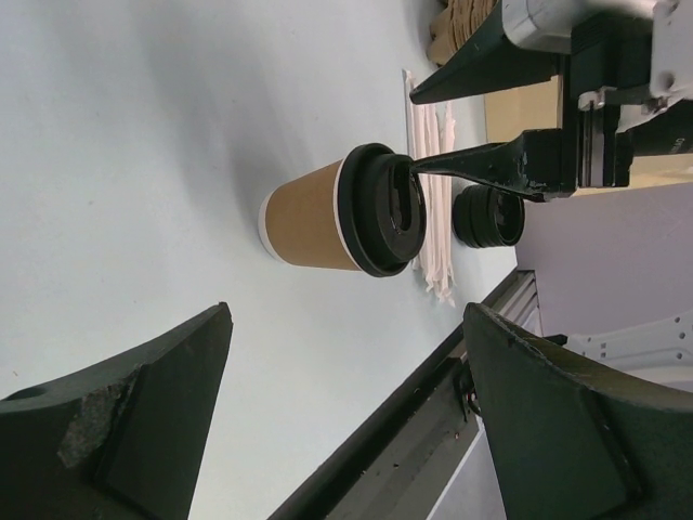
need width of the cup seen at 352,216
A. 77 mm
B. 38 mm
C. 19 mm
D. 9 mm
A
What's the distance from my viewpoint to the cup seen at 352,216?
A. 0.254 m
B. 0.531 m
A
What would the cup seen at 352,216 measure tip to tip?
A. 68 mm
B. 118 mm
B
